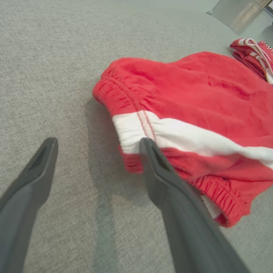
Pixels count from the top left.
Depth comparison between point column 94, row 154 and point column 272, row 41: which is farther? point column 272, row 41
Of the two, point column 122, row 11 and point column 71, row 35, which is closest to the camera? point column 71, row 35
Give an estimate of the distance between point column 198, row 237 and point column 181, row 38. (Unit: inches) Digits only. 13.5
